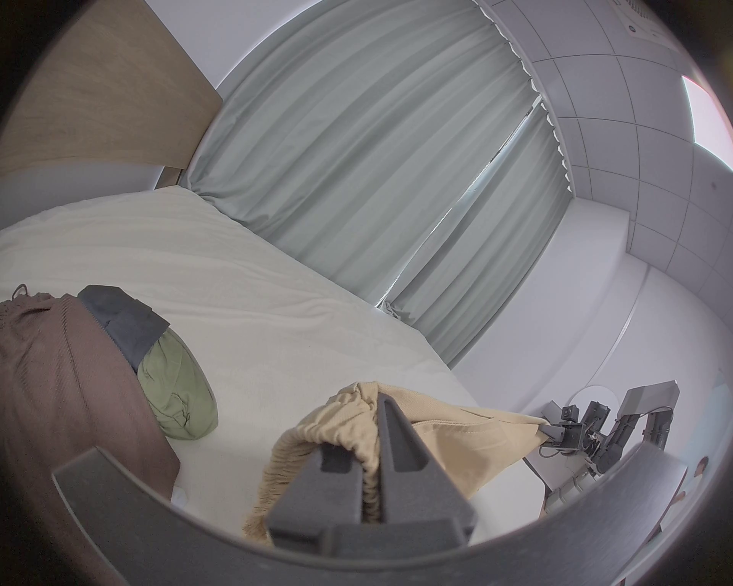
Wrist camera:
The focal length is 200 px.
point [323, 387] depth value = 409 mm.
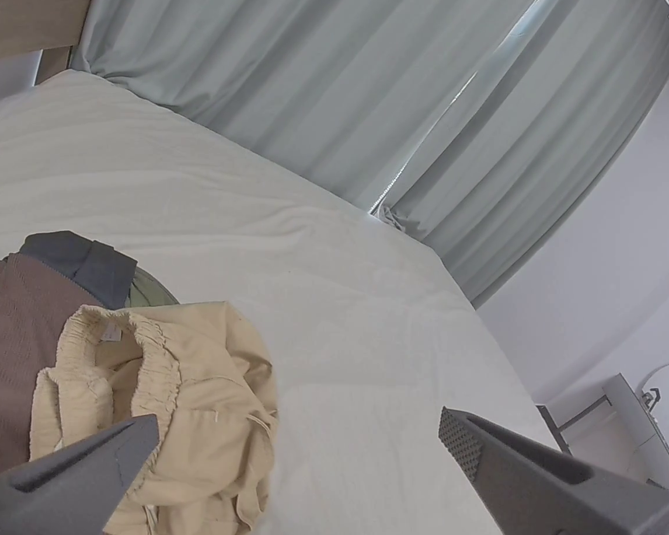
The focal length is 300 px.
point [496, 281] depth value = 2170 mm.
